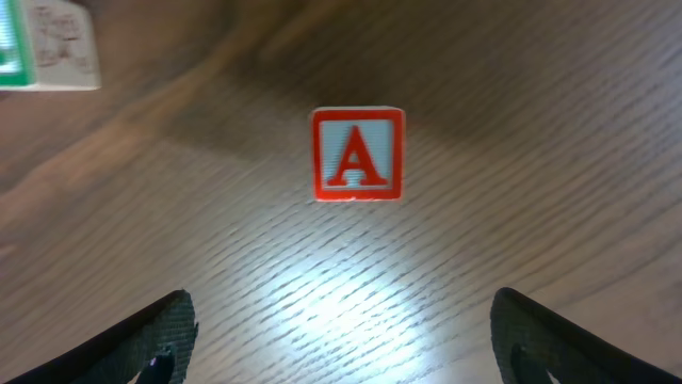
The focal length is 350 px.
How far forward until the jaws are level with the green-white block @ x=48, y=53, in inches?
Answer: The forward distance from the fingertips along the approach axis to the green-white block @ x=48, y=53 is 1.9 inches.
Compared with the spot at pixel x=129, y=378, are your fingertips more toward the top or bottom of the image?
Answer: The fingertips are nearer the top of the image than the spot at pixel x=129, y=378.
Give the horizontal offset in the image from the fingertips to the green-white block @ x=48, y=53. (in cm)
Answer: The side-to-side move that centers the gripper on the green-white block @ x=48, y=53 is 9.5 centimeters left.
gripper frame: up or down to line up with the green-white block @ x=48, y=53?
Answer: In the gripper frame, pointing straight at the green-white block @ x=48, y=53 requires the gripper to move up.
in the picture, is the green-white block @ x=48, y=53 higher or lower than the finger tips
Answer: The green-white block @ x=48, y=53 is higher in the picture.
